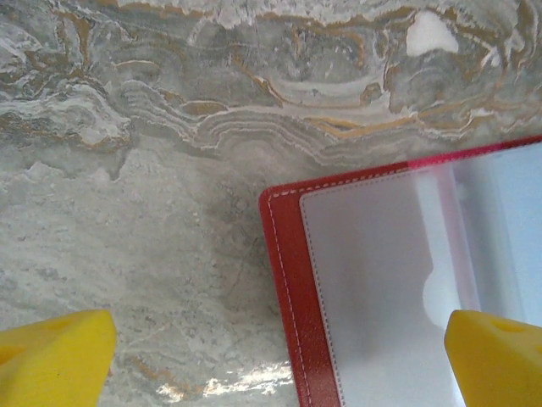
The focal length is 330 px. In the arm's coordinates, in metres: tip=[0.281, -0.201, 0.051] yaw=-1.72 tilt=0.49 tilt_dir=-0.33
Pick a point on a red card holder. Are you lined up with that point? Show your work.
Red card holder: at (284, 229)
Going straight down, the gripper lands at: (271, 298)
Gap right in the image ~ 0.005 m
Gap up in the image ~ 0.027 m
Image right, in the arm's axes = (cos(yaw), sin(yaw)) = (cos(-1.72), sin(-1.72)) = (-0.149, -0.989)
Image up, in the arm's axes = (-sin(yaw), cos(yaw)) = (0.989, -0.149)
Move = gap right * image right + gap up * image up = 0.005 * (-0.149, -0.989) + 0.027 * (0.989, -0.149) = (0.026, -0.009) m
Goal = tip + move = (0.281, -0.201) + (0.026, -0.009) = (0.307, -0.210) m
Distance to move = sqrt(0.026**2 + (-0.009)**2) = 0.028 m
Lined up (within 0.02 m)? 0.028 >= 0.02, so no
